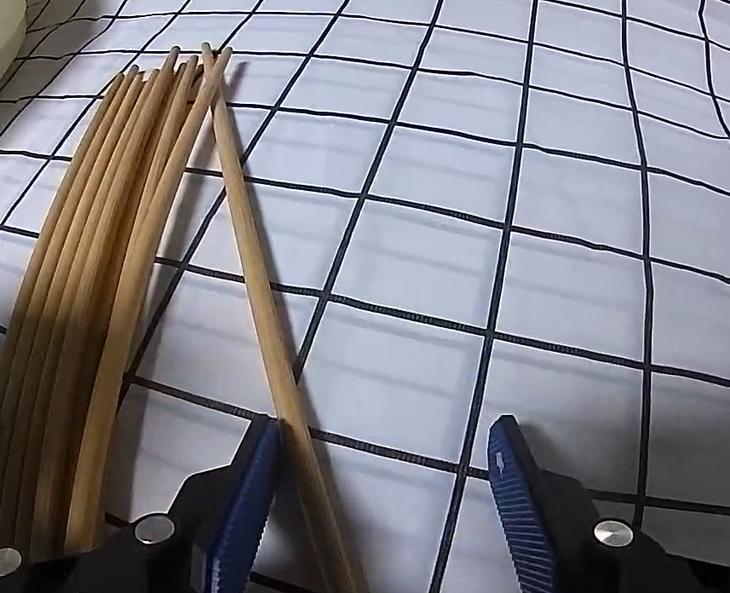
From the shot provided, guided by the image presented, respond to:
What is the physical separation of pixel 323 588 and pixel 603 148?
0.563 ft

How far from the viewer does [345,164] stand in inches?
6.95

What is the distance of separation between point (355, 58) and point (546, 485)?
0.620 feet

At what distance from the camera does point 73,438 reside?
124mm

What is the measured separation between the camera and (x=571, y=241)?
15.5cm

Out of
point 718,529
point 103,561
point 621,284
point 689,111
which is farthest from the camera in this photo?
point 689,111

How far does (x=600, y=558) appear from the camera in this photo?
67mm

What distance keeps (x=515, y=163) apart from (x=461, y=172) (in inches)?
0.81

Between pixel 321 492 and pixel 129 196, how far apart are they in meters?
0.122

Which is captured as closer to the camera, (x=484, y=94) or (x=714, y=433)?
(x=714, y=433)

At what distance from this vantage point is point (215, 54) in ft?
0.721

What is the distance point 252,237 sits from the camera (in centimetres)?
15.9

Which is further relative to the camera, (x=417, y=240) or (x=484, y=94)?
(x=484, y=94)

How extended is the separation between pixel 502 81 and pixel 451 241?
8.9cm

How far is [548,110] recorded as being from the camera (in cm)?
18.9

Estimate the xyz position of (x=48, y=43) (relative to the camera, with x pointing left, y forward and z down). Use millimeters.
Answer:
(196, 252, -157)

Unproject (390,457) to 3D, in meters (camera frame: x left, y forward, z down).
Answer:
(-0.006, 0.124, 0.039)

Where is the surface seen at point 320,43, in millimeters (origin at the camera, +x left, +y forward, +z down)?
(21, 220, -116)

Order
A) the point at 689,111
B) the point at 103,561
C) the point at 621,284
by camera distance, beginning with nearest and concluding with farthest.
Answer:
the point at 103,561
the point at 621,284
the point at 689,111

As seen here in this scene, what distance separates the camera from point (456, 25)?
22.4 cm

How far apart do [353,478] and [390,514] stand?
12 millimetres

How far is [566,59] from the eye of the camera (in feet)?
0.684

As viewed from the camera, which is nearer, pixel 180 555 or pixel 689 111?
pixel 180 555
